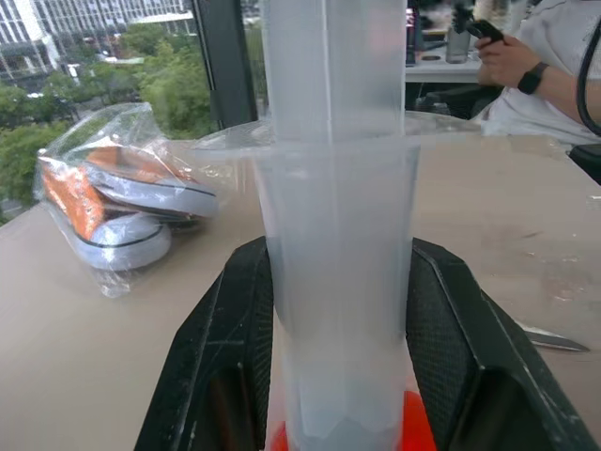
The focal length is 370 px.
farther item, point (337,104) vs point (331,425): Point (331,425).
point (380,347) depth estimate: 9.0 centimetres.
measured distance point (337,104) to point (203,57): 96.6 centimetres.
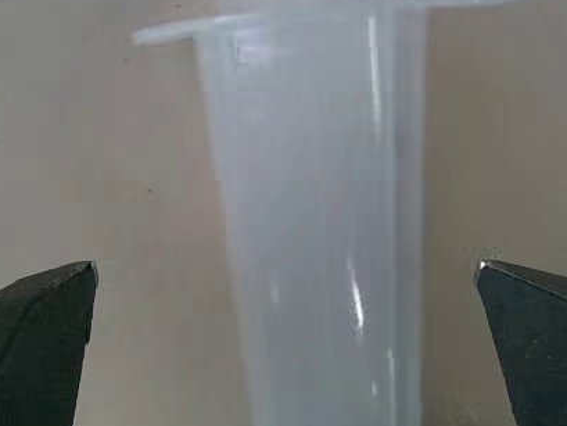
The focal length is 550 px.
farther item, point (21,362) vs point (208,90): Point (208,90).
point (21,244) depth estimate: 10.7 centimetres.
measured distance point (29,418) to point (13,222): 5.2 centimetres.
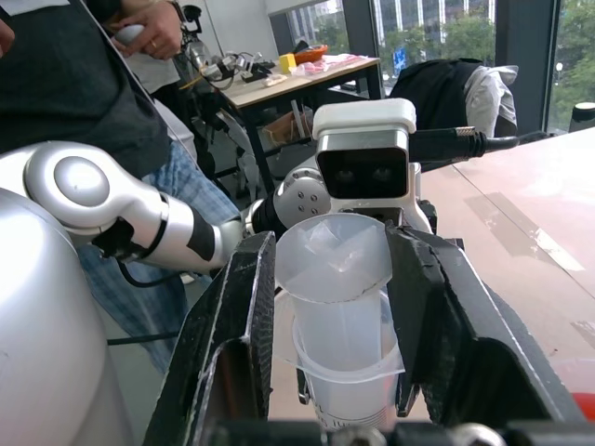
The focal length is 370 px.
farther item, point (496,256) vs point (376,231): Point (496,256).
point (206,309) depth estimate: 6.8 centimetres.
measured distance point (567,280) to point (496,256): 7.5 centimetres.
